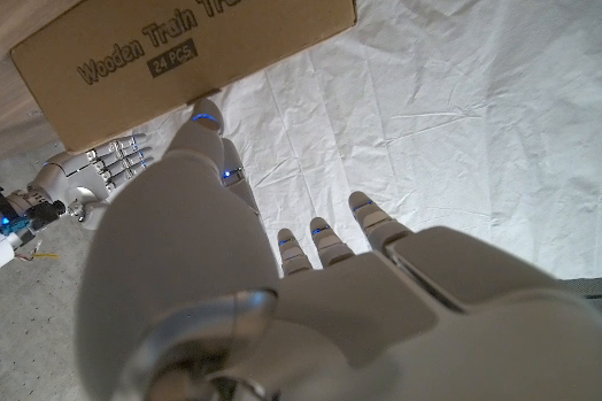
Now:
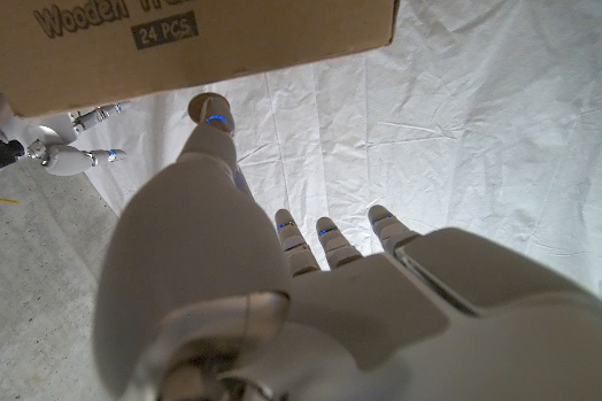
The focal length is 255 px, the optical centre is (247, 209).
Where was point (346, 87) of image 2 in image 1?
[353, 91]
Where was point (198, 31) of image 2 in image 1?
[197, 52]
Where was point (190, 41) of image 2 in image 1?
[192, 62]
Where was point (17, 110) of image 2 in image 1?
[69, 146]
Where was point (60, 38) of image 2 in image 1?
[96, 83]
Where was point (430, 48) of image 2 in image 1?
[431, 36]
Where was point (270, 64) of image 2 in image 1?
[258, 64]
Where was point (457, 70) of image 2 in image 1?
[465, 49]
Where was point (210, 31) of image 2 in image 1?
[207, 50]
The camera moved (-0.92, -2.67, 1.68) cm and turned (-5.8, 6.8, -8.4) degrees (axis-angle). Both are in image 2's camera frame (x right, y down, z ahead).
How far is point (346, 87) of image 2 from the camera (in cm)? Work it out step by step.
Match in image 1: (353, 91)
Lens distortion: small, but non-square pixels can throw off triangulation
Estimated depth ≈ 62.4 cm
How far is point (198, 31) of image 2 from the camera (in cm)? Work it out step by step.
Match in image 1: (197, 52)
Lens distortion: small, but non-square pixels can throw off triangulation
Estimated depth ≈ 11.7 cm
